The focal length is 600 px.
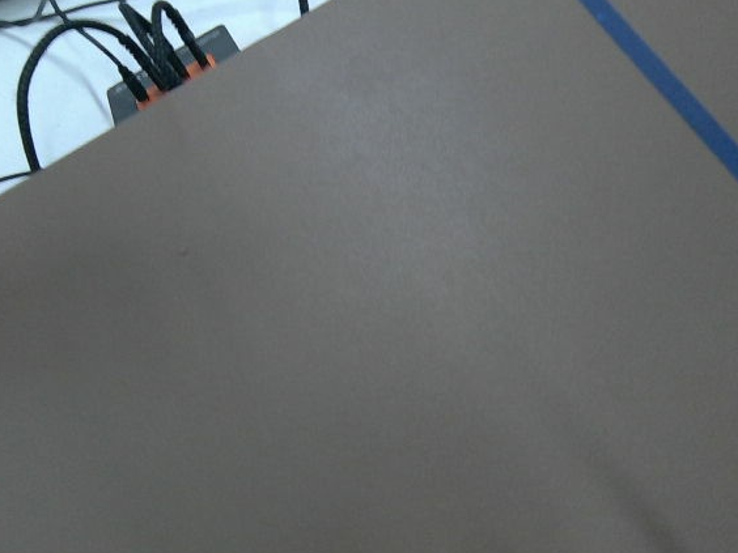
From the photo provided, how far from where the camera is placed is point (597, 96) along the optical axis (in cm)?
26.4

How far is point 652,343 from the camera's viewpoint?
8.98 inches

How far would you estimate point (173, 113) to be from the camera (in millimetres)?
294

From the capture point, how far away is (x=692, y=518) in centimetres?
20.8

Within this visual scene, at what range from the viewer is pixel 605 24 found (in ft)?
0.901

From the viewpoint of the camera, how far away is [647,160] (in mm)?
251

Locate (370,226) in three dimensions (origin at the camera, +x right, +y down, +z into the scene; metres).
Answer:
(0.001, -0.021, 0.260)

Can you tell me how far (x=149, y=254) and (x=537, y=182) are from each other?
0.566 feet

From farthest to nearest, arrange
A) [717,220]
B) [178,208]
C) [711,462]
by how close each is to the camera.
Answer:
[178,208], [717,220], [711,462]

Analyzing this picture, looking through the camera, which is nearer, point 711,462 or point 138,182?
point 711,462

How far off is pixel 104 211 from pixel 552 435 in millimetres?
220

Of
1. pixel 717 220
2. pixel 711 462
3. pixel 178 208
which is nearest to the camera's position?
pixel 711 462

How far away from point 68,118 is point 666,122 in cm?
38.7

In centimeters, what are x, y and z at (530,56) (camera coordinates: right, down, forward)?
(7.3, -9.9, 27.5)

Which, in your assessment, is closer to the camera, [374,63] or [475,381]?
[475,381]

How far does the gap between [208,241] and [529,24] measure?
0.177m

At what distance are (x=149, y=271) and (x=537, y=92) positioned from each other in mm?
189

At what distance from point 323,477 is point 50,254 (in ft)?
0.541

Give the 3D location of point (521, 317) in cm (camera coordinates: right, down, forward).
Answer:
(6.0, 1.6, 23.8)

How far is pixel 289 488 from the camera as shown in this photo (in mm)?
230

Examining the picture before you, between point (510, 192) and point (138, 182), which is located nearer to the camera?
point (510, 192)

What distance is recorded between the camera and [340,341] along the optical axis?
24.6 centimetres

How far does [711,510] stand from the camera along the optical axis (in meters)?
0.208
